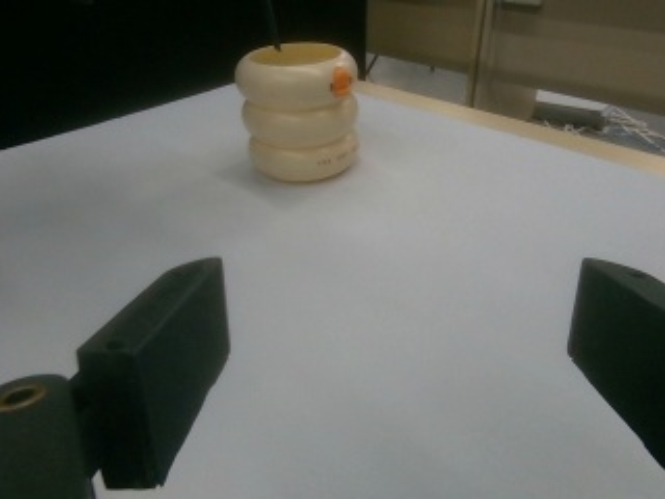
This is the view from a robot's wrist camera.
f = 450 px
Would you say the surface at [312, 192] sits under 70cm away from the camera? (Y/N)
Y
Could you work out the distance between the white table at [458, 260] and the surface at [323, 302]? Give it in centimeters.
9.9cm
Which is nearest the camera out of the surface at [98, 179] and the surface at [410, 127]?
the surface at [98, 179]
